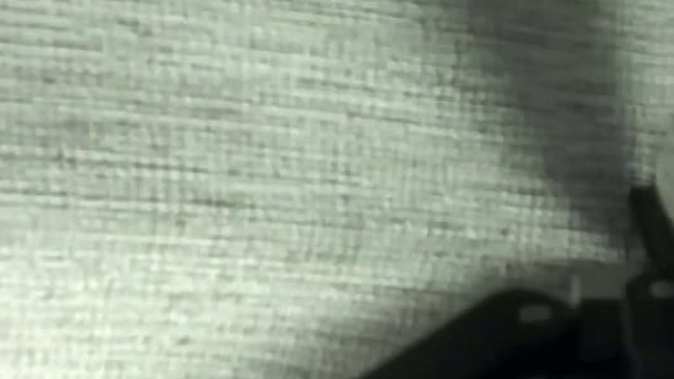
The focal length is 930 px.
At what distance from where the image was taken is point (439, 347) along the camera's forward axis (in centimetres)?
11.4

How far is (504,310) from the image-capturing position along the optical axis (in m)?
0.118

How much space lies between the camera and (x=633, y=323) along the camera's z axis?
0.115 m

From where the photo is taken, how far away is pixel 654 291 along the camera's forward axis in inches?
4.81
